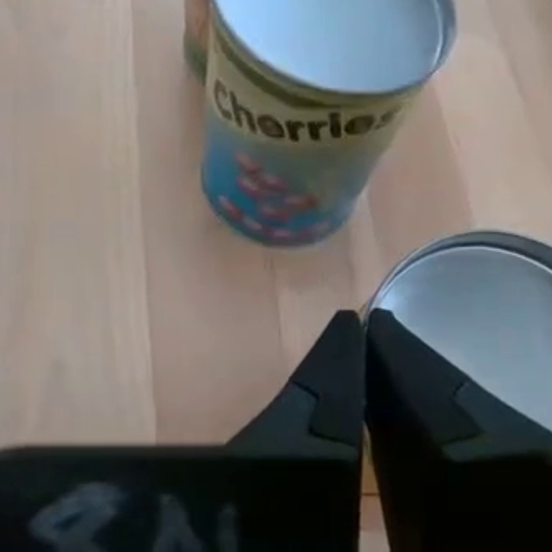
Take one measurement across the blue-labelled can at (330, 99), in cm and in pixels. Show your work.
True size: about 6.0 cm
Endpoints: (205, 95), (409, 102)
Size in the image = sqrt((409 - 205)^2 + (102 - 95)^2) = 204 px
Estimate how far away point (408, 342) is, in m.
0.090
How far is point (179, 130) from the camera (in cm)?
23.0
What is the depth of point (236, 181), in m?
0.185
